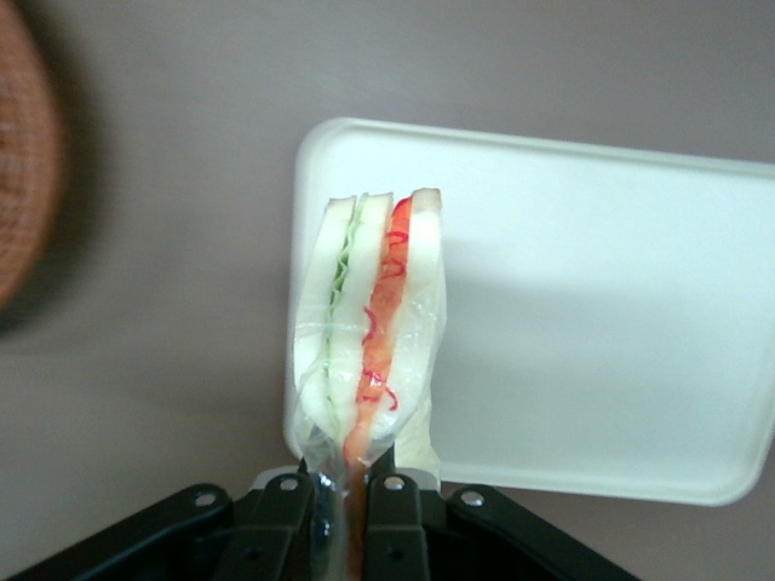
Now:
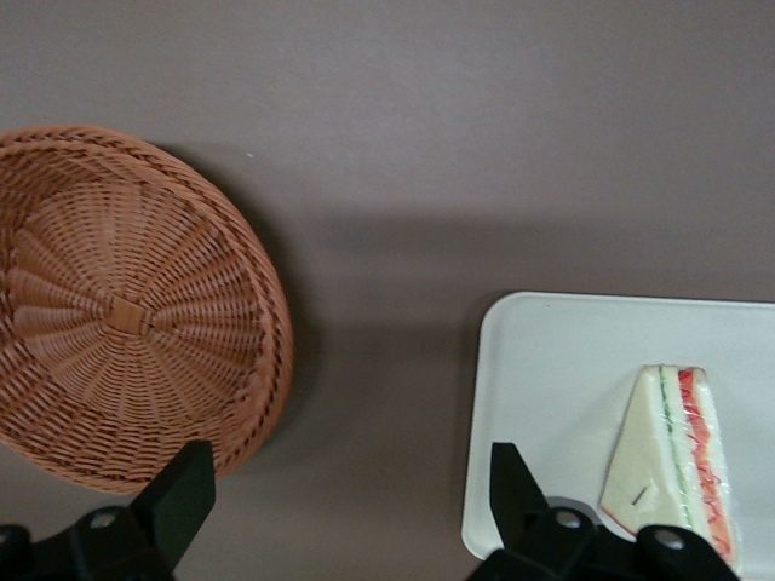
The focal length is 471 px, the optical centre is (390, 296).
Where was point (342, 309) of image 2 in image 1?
[140, 140]
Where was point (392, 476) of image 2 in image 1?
[206, 362]
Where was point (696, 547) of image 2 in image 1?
on the gripper
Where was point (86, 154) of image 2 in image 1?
out of view
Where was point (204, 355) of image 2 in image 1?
out of view
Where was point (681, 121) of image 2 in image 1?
out of view
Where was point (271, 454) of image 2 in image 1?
[59, 330]
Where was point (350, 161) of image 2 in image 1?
out of view
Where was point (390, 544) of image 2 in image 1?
[206, 451]
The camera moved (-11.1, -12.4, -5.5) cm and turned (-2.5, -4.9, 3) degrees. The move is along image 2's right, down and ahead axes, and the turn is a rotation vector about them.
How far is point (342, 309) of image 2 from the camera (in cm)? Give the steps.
Same point in image 1: (140, 140)
Lens distortion: small
With the camera's turn undone = (140, 140) rotated by (2.5, 4.9, -3) degrees = (178, 136)
Disparity in y = 136 - 309 = -173 px
Pixels from centre = 136 - 296 = -160 px
Depth = (focal length × move down - pixels from centre × move ahead) / disparity = (471 × (-12.4) - (-160) × (-5.5)) / (-173) = (-5840.4 - 880) / (-173) = -6720.4 / (-173) = 38.8 cm
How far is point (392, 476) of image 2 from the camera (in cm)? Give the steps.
Same point in image 1: (206, 362)
Lens distortion: small
With the camera's turn undone = (206, 362) rotated by (2.5, 4.9, -3) degrees = (255, 348)
Disparity in x = 255 - 392 = -137 px
Pixels from centre = 255 - 390 = -135 px
Depth = (focal length × move right - pixels from centre × move ahead) / disparity = (471 × (-11.1) - (-135) × (-5.5)) / (-137) = (-5228.1 - 742.5) / (-137) = -5970.6 / (-137) = 43.6 cm
